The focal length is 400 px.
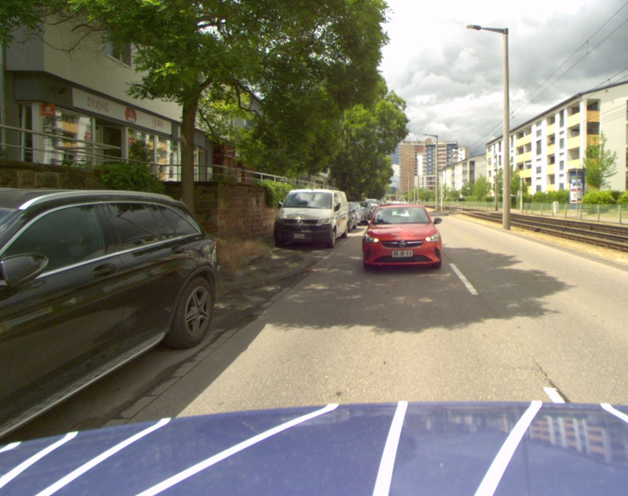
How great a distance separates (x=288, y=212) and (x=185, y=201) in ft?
13.7

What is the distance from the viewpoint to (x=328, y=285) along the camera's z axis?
8.09 m

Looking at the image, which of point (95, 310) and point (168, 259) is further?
point (168, 259)

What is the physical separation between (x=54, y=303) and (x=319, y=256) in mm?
9273

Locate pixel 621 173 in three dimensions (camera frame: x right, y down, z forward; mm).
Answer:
(34787, -8116, 37806)

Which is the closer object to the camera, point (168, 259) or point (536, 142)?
point (168, 259)

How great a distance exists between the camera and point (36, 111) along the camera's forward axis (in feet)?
36.6

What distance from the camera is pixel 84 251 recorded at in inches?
138

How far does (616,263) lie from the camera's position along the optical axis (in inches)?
331

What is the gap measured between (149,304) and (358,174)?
123 ft

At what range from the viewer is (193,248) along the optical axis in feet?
16.5

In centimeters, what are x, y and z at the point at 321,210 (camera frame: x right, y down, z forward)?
(39, -126, 1323)

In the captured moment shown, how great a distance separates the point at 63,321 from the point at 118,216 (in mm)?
1169

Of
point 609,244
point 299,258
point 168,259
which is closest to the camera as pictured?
point 168,259

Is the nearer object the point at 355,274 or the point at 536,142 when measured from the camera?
the point at 355,274

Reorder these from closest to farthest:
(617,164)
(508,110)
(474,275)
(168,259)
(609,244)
(168,259) → (474,275) → (609,244) → (508,110) → (617,164)

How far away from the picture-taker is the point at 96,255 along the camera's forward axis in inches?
141

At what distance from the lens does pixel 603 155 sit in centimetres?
3313

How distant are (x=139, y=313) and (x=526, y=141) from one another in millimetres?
66456

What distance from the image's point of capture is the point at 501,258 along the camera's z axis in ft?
31.9

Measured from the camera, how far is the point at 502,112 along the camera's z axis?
55.3ft

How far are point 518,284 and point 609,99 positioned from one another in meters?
45.5

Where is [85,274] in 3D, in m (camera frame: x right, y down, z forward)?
(-1.60, 0.16, 3.40)
